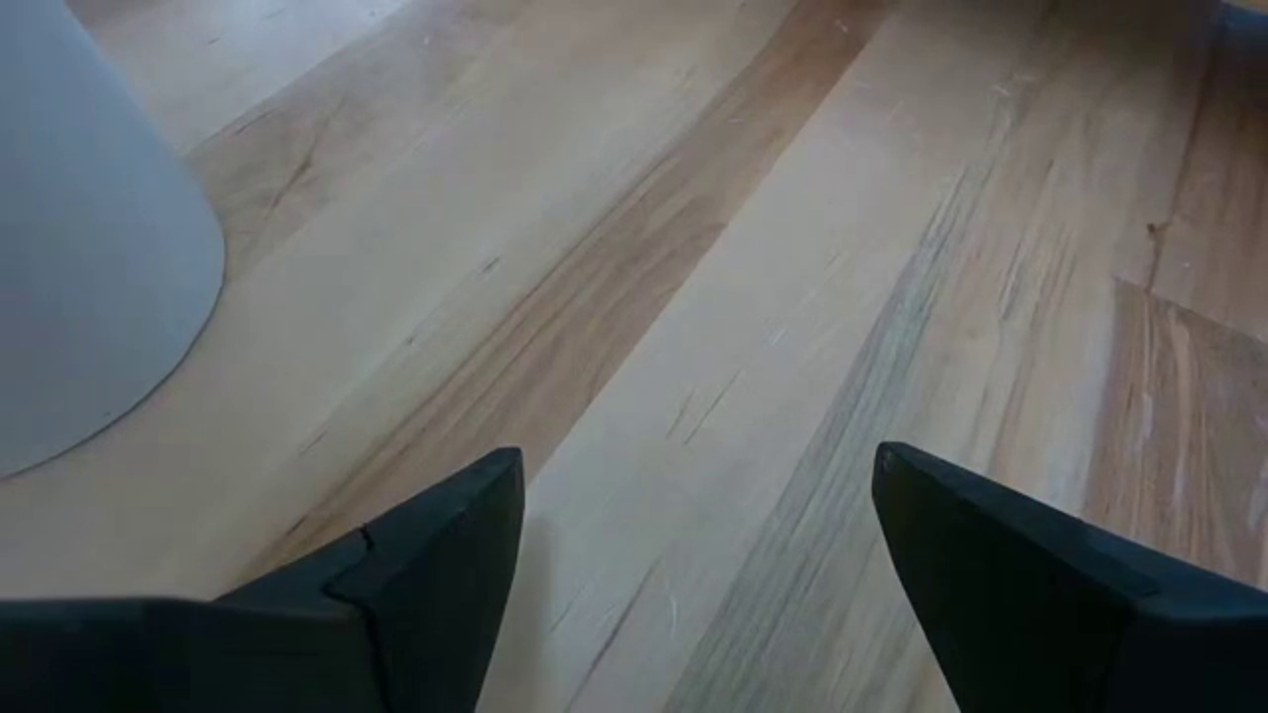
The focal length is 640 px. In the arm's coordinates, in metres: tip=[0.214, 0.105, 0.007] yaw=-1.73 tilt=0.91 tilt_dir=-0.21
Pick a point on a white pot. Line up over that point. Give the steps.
White pot: at (111, 244)
Where the gripper would land: (687, 507)
Gap right in the picture ≈ -0.105 m
Gap up in the picture ≈ 0.037 m
Picture right, in the arm's axes = (cos(yaw), sin(yaw)) = (cos(-1.73), sin(-1.73)) = (-0.159, -0.987)
Picture up, in the arm's axes = (-sin(yaw), cos(yaw)) = (0.987, -0.159)
Move = gap right × picture right + gap up × picture up = -0.105 × (-0.159, -0.987) + 0.037 × (0.987, -0.159) = (0.053, 0.098) m
Goal = tip + move = (0.214, 0.105) + (0.053, 0.098) = (0.267, 0.203) m
Distance to move = √(0.053² + 0.098²) = 0.111 m
Lined up already (within 0.02 m)? 0.111 ≥ 0.02, so no
